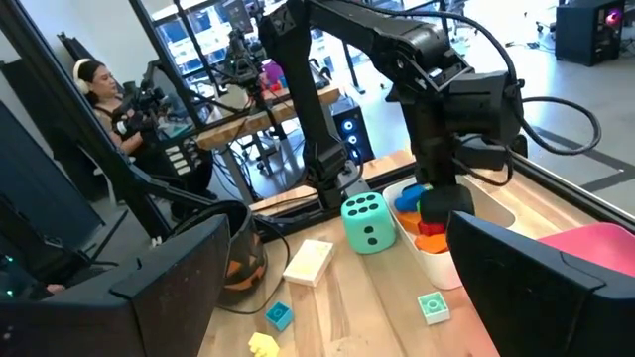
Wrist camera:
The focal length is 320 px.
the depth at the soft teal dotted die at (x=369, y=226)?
Roughly 0.550 m.

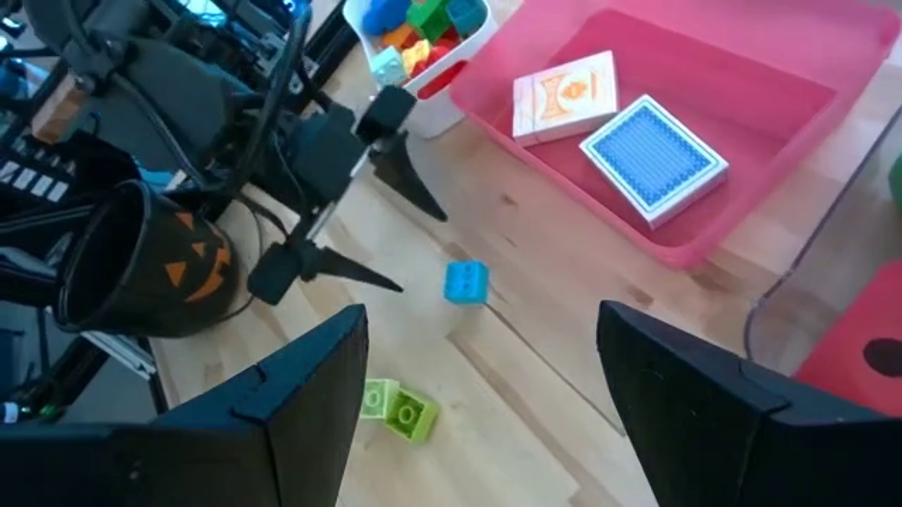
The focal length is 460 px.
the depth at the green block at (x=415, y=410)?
Roughly 0.372 m.

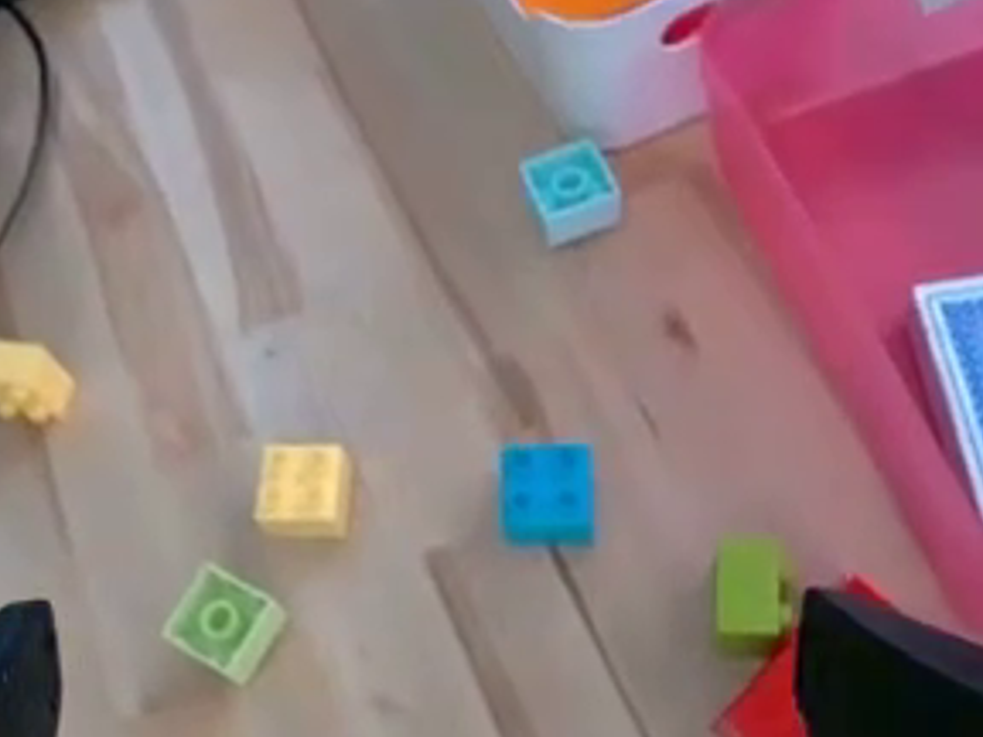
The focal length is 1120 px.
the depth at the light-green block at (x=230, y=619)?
Roughly 0.413 m.

